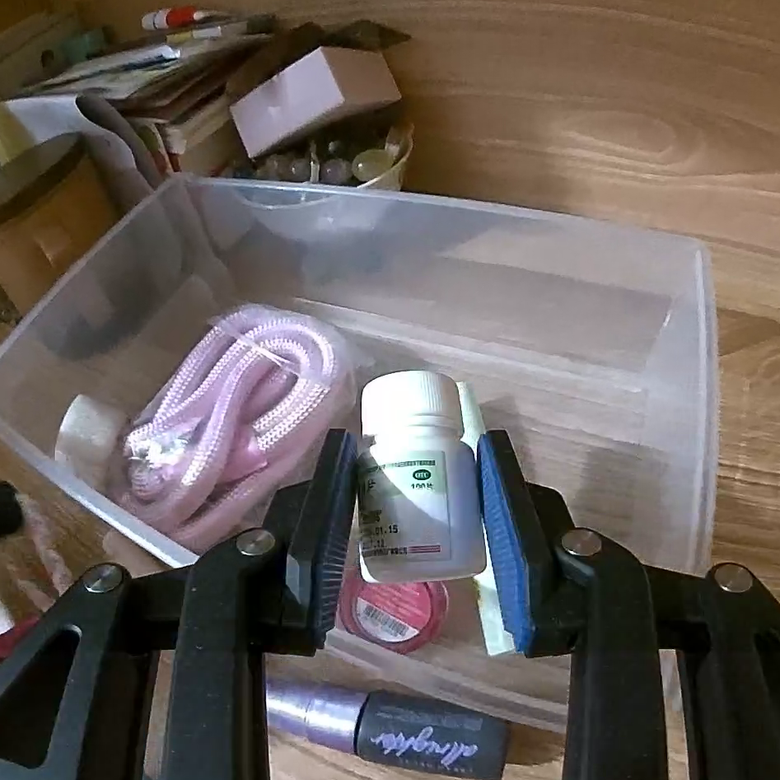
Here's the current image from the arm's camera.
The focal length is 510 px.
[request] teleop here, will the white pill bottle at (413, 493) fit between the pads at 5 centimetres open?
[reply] yes
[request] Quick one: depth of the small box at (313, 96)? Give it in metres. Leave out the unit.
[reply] 0.24
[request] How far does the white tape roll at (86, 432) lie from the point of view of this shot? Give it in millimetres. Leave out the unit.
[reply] 172
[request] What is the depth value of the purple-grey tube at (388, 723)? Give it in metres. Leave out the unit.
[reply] 0.11
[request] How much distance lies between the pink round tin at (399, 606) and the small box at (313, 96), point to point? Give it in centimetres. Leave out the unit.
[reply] 23
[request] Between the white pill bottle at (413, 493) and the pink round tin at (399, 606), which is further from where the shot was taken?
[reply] pink round tin
